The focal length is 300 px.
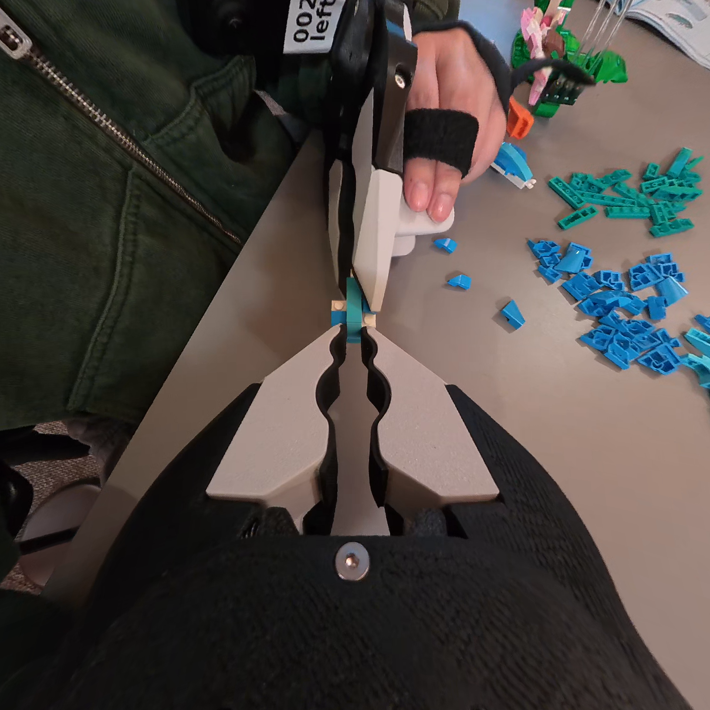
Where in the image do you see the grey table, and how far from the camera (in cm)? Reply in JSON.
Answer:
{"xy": [499, 403], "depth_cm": 18.4}

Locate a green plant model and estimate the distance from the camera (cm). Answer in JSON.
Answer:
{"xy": [611, 68], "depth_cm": 21.9}

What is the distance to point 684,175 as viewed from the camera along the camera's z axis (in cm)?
24.0

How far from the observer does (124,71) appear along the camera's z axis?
0.12 m

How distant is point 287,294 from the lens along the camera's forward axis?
0.21 metres

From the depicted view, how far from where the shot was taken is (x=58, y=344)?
0.445ft

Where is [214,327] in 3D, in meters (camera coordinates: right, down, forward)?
(-0.093, -0.018, 0.197)

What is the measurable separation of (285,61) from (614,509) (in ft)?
1.19

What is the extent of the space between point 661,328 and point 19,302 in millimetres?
348

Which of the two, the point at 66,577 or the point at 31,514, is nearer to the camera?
the point at 66,577

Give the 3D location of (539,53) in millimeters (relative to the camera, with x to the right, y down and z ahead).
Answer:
(138, -226, 223)

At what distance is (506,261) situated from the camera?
0.22m

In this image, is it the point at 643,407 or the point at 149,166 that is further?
the point at 643,407

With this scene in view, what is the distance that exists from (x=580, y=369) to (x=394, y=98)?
0.614ft

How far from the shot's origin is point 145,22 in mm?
127

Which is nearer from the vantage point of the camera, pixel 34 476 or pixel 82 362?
pixel 82 362

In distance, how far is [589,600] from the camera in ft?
0.16

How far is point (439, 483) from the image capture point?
66mm

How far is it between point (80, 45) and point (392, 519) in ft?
0.79

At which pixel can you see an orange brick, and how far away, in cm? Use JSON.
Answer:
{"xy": [518, 122], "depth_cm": 24.9}

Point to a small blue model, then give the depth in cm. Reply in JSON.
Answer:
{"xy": [513, 163], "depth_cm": 23.3}
